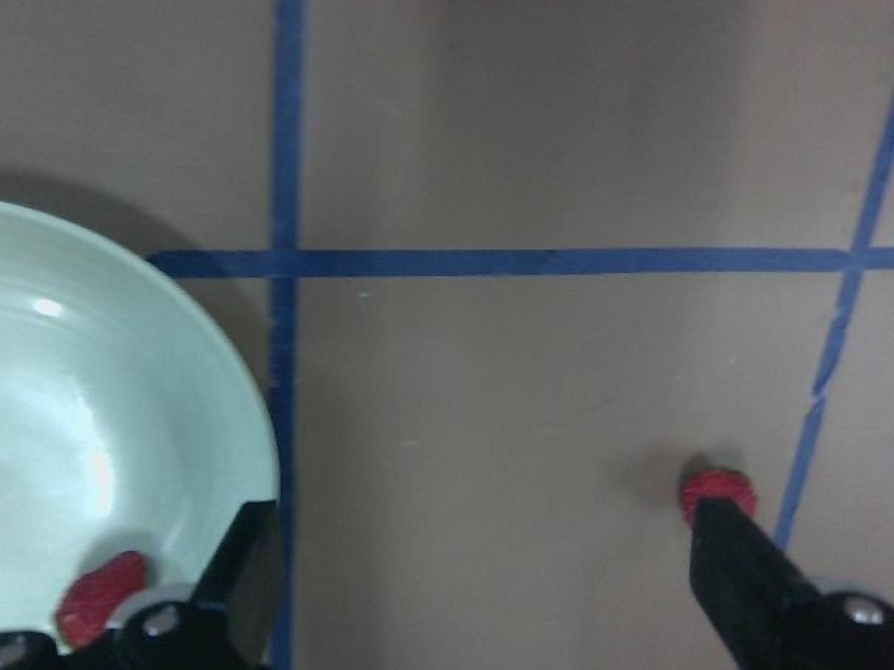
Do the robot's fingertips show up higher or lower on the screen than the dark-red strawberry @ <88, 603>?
The robot's fingertips are higher in the 2D image.
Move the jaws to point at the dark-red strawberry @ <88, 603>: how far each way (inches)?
The offset is 5.2 in to the left and 2.5 in down.
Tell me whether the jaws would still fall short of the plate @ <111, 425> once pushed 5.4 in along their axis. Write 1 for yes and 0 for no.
0
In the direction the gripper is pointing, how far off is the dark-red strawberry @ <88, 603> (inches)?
I'd say 2.4 in.
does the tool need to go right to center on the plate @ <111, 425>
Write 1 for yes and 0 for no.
0
